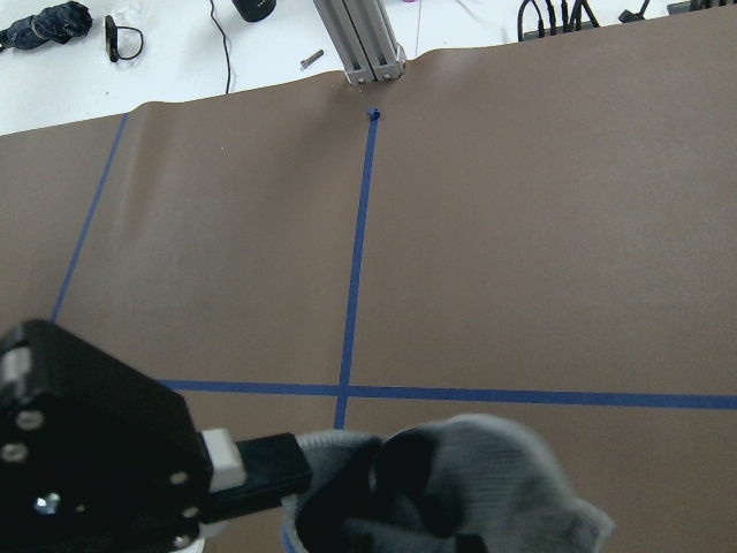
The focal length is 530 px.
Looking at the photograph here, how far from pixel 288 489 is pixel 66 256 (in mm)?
636

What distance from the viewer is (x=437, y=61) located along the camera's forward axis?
2.068 feet

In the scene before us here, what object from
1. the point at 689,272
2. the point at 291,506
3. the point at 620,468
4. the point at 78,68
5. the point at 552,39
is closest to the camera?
the point at 291,506

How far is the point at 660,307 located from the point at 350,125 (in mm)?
386

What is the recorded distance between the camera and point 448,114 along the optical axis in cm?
59.3

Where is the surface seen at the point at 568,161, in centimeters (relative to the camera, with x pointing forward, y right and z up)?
(52.1, 19.4, 11.1)

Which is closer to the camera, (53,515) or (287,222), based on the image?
(53,515)

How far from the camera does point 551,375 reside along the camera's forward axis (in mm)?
444

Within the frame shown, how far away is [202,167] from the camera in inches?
27.06

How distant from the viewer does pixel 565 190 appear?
0.509 metres

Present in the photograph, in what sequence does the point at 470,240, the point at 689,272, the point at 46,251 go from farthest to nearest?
the point at 46,251 → the point at 470,240 → the point at 689,272

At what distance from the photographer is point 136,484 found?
0.155m

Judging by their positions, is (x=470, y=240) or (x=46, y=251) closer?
(x=470, y=240)

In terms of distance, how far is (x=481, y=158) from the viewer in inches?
21.84

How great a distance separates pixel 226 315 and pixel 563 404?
0.351m

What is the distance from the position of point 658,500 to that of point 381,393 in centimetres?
22.9

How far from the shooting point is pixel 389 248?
1.792 feet

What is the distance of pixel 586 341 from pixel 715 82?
0.944 ft

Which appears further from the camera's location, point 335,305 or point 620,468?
point 335,305

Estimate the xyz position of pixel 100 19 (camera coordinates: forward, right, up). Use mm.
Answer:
(1116, -566, 538)

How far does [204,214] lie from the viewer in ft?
2.135

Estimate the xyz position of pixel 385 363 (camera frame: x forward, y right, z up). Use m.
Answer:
(0.496, 0.014, -0.083)

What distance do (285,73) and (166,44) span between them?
0.304m
